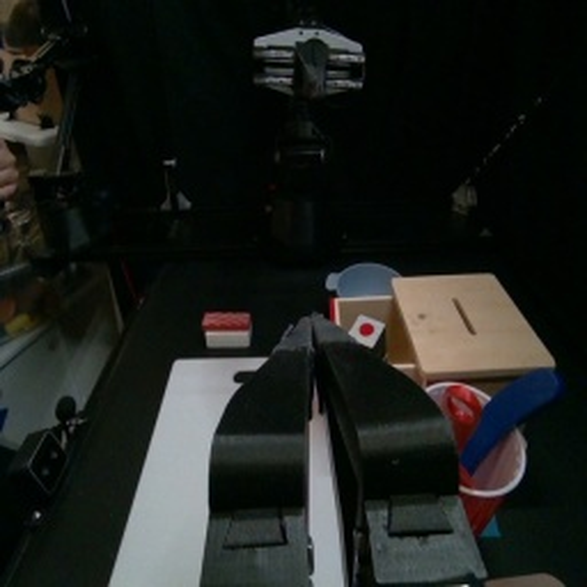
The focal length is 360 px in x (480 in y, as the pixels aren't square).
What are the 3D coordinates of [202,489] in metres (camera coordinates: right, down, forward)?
(-0.109, 0.172, 0.420)

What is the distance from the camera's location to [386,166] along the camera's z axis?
93.9 cm

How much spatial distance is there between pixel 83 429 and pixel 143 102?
0.62 metres

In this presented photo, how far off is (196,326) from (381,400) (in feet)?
1.94

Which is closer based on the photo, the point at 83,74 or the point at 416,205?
the point at 83,74

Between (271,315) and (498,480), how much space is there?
416mm

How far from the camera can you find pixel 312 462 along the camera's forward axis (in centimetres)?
44.4

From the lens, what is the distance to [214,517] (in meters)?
0.07

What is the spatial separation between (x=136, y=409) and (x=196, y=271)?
0.31 metres

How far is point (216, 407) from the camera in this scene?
1.668ft

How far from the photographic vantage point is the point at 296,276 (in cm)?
75.2

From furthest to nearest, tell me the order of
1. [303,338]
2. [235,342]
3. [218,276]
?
[218,276], [235,342], [303,338]

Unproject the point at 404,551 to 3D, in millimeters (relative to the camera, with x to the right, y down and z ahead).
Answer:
(20, 35, 64)

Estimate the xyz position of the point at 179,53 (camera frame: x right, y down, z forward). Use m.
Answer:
(-0.267, -0.415, 0.820)

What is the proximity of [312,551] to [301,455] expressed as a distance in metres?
0.34

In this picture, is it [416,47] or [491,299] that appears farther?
[416,47]

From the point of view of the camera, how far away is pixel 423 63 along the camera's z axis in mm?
837

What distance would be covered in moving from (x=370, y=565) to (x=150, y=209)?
1010 millimetres

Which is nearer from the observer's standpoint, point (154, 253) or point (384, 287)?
point (384, 287)

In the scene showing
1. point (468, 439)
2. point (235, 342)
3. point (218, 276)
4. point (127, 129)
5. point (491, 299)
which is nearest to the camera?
point (468, 439)

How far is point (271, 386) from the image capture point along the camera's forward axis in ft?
0.30

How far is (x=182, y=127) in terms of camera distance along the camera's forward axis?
34.80 inches

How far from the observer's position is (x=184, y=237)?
86.2cm
